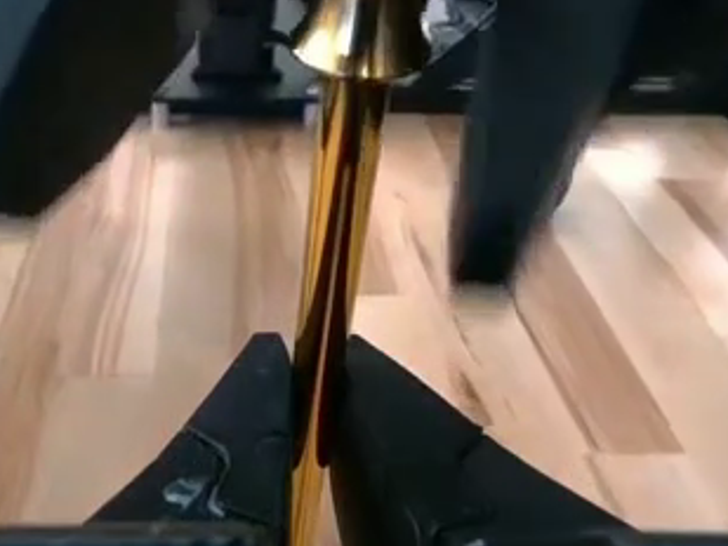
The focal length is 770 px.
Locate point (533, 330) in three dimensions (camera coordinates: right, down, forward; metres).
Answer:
(0.080, 0.028, 0.387)

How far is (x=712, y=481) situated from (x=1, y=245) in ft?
1.15

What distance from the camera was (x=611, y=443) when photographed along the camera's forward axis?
33.6cm

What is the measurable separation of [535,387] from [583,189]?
0.18m

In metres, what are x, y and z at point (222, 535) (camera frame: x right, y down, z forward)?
(-0.007, 0.012, 0.036)

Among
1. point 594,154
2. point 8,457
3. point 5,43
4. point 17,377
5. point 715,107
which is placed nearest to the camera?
point 5,43

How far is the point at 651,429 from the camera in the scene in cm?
34.6

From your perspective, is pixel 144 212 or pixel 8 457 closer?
pixel 8 457

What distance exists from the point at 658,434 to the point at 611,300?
0.286 feet

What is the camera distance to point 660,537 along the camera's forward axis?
4.0 centimetres

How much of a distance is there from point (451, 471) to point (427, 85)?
510 mm

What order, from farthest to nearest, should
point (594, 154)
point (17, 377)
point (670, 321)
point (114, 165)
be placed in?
point (594, 154)
point (114, 165)
point (670, 321)
point (17, 377)

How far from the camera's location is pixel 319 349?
0.09 m

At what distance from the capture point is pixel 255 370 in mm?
92

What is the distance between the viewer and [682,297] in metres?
0.42

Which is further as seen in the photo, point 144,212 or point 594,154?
point 594,154

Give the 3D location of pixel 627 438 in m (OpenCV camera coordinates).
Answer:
(0.107, 0.069, 0.340)

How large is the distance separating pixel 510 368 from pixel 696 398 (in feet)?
0.26

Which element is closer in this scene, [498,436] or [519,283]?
[498,436]

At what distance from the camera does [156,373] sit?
0.33 meters

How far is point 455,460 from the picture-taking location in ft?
0.24

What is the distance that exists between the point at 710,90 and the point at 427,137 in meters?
0.22

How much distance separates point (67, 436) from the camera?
0.979 feet
